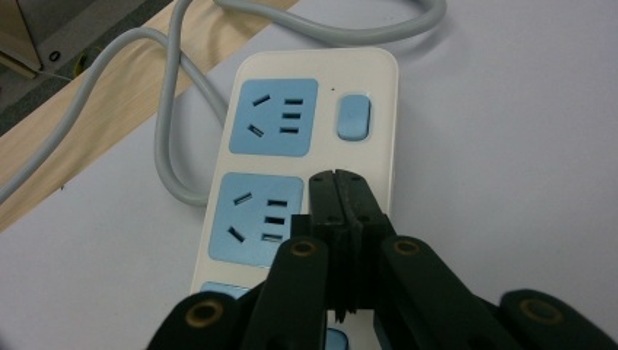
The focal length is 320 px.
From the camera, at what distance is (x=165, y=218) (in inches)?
6.42

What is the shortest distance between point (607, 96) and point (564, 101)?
0.015 m

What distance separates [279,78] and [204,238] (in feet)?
0.238

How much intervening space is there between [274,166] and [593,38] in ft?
0.495

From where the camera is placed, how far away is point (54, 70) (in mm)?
1209

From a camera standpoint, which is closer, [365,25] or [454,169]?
[454,169]

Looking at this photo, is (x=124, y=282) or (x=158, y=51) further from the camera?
(x=158, y=51)

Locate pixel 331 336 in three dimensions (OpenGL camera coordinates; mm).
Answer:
(6, -43, -83)

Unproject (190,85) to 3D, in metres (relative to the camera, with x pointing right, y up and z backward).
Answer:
(-0.069, 0.053, -0.186)

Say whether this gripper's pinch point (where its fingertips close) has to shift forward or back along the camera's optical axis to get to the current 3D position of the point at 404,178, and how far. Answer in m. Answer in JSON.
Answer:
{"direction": "forward", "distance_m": 0.028}

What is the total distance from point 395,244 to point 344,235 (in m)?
0.012

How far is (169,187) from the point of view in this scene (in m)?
0.149

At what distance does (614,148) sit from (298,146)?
125 millimetres

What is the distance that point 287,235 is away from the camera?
0.114m

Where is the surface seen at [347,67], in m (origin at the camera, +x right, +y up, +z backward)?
(0.016, 0.043, -0.128)

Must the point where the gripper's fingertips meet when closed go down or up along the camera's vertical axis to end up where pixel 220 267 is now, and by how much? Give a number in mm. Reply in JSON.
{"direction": "down", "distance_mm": 28}

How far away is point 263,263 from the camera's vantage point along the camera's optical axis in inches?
4.48

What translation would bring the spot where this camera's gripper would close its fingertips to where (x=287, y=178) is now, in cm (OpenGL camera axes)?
(-1.8, 0.5, -0.8)

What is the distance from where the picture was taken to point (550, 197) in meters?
0.125

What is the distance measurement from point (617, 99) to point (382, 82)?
99mm

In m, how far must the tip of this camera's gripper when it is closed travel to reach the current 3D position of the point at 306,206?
0.013

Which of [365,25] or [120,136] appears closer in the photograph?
[365,25]

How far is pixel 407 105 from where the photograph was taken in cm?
14.9

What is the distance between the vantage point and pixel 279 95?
0.132m

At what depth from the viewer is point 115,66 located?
23.5cm

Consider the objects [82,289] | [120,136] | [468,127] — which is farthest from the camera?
[120,136]

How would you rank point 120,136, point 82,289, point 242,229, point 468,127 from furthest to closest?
point 120,136 > point 82,289 > point 468,127 > point 242,229
